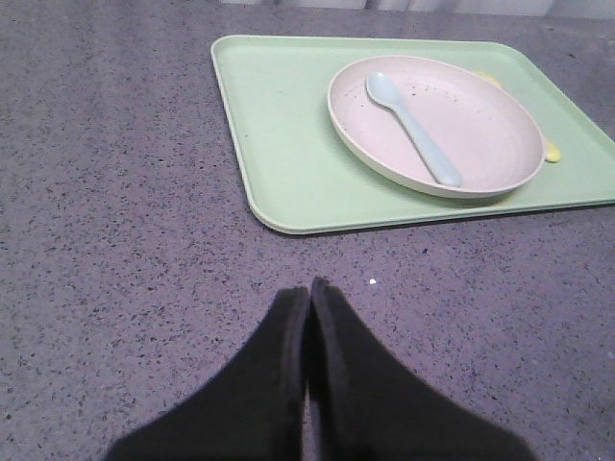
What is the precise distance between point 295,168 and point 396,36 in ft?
0.955

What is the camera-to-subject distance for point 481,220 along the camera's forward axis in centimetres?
38.3

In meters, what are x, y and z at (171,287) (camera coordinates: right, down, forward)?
(-0.085, 0.049, 0.294)

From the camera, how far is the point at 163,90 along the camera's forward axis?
42.8 cm

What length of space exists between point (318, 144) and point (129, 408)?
0.824ft

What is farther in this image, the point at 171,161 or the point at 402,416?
the point at 171,161

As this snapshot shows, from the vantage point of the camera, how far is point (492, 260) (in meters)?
0.354

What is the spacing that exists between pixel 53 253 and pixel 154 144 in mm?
119

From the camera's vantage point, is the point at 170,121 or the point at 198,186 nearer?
the point at 198,186

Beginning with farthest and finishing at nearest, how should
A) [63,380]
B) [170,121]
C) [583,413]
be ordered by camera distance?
[170,121] → [583,413] → [63,380]

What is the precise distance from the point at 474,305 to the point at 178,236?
207 mm

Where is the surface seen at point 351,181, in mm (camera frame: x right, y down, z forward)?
(35, -22, 384)

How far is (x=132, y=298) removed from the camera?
11.21 inches

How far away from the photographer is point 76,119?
0.382 metres

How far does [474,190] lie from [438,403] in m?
0.311

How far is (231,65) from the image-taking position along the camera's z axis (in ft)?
1.543

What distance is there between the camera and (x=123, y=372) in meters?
0.255

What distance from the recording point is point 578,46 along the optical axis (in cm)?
64.7

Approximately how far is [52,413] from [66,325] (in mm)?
49

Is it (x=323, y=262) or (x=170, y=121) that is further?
(x=170, y=121)

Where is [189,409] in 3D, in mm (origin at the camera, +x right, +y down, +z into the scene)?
(-17, 29, 67)

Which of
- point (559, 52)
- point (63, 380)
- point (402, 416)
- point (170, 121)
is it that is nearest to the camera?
point (402, 416)

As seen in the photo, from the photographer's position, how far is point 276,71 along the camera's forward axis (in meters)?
0.477
